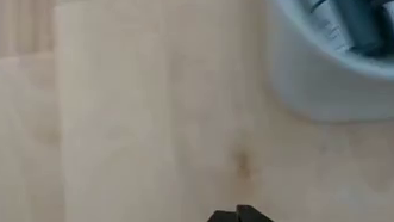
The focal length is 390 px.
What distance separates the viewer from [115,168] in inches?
5.96

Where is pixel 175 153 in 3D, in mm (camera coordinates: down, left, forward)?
(17, 8, 150)

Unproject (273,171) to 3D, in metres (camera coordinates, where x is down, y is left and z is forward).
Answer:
(0.023, -0.029, 0.145)

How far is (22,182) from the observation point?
15.4 centimetres

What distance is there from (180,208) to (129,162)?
0.027 metres

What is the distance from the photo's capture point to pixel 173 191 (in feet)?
0.484

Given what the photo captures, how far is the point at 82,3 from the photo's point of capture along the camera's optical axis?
167mm

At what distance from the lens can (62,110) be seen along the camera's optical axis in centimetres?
15.9

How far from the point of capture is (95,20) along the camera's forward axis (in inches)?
6.50

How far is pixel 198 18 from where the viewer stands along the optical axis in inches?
6.34

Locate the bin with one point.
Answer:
[351, 87]

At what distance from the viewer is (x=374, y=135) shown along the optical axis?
0.145m

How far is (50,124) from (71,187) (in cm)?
2.7

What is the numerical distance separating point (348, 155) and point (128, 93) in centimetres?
8.9

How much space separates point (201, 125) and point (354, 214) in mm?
66
